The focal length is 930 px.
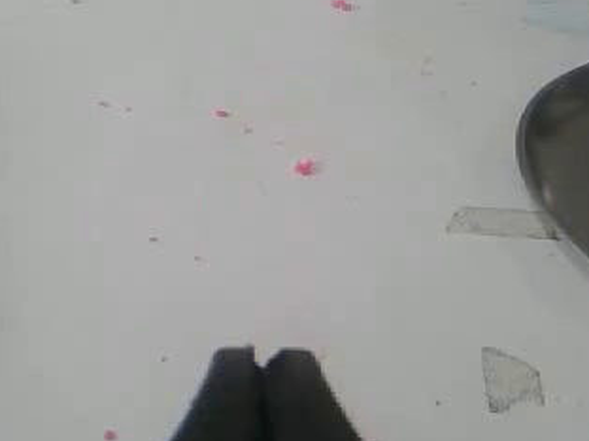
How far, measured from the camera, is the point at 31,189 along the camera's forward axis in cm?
42.3

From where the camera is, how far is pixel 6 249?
0.39 m

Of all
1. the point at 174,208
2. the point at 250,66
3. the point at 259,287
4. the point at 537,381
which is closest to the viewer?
the point at 537,381

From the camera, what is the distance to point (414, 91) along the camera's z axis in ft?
1.69

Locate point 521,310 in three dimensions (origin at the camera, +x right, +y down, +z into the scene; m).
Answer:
(0.091, 0.036, 0.380)

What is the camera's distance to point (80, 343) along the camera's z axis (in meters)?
0.35

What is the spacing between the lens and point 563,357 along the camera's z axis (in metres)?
0.36

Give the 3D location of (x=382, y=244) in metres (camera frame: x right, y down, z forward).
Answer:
(0.038, 0.010, 0.406)

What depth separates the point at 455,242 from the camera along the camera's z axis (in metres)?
0.41

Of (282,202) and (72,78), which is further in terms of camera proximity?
(72,78)

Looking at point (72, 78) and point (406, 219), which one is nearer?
point (406, 219)

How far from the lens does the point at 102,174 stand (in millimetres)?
435

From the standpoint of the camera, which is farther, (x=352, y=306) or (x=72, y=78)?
(x=72, y=78)

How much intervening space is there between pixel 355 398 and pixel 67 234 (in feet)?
0.48

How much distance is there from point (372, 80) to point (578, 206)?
143mm

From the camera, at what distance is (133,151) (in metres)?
0.45

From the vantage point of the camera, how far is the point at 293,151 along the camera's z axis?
0.46 m

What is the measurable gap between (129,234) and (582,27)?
34.3 centimetres

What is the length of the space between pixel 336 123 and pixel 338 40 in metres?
0.10

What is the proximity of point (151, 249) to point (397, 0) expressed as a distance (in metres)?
0.30

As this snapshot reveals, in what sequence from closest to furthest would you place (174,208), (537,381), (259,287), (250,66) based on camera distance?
(537,381) < (259,287) < (174,208) < (250,66)

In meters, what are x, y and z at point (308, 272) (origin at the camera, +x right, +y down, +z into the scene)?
(0.006, 0.021, 0.388)

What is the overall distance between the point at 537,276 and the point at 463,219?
4.4 centimetres
